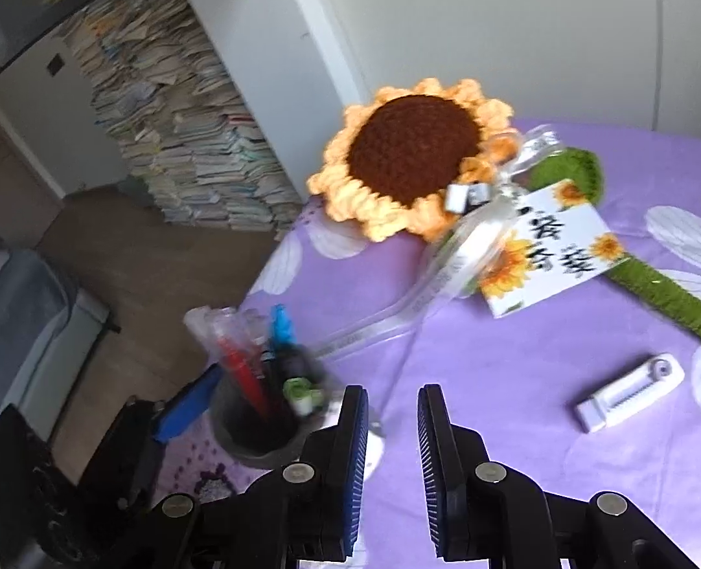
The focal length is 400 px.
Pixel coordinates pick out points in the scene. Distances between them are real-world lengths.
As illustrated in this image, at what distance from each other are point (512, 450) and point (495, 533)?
183mm

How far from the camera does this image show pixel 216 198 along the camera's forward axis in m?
1.339

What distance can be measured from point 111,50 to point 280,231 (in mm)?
841

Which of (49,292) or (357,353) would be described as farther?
(49,292)

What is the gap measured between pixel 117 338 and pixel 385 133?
141.6 cm

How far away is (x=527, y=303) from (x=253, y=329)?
0.180 meters

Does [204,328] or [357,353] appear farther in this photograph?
[357,353]

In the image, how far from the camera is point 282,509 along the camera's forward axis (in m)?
0.064

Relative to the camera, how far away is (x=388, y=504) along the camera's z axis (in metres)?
0.229

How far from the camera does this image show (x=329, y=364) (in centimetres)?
31.2

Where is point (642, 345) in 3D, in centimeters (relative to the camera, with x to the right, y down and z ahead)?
(20.1, 4.2, 22.1)

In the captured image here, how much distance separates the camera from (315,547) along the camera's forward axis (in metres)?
0.063

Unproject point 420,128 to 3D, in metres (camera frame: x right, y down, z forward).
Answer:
(0.059, -0.137, 0.328)

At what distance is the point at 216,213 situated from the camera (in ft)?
4.699

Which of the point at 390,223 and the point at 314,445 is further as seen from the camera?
the point at 390,223

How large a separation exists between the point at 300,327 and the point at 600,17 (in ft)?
1.899

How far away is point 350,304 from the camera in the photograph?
13.47 inches

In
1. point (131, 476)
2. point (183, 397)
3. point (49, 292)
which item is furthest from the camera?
point (49, 292)

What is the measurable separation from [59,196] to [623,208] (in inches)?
161.50

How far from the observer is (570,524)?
0.059 meters

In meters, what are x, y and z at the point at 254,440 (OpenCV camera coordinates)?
(-0.051, 0.080, 0.193)

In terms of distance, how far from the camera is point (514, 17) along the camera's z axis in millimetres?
463

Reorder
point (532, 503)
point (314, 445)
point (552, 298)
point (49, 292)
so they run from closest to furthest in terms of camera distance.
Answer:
point (532, 503), point (314, 445), point (552, 298), point (49, 292)
